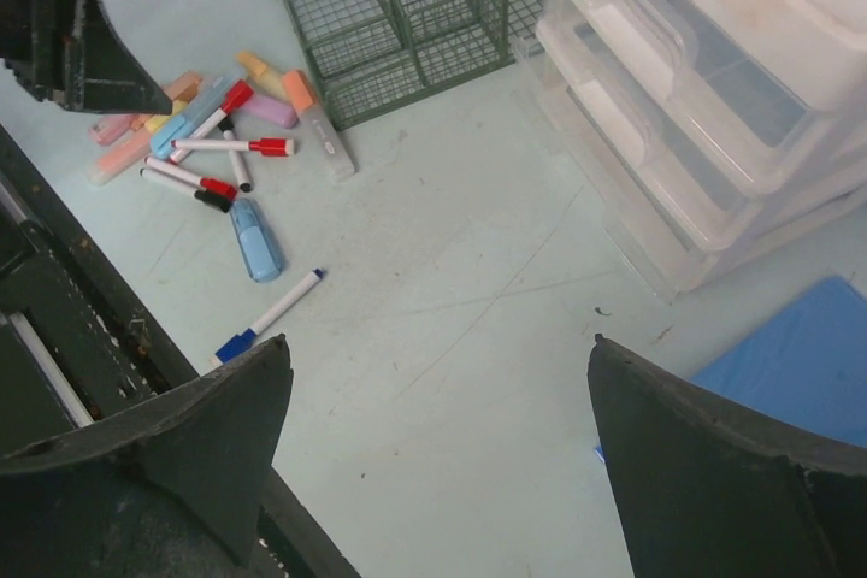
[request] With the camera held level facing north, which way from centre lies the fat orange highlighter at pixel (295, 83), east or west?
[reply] west
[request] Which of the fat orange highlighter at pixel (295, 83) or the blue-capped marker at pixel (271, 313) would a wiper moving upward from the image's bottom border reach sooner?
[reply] the blue-capped marker
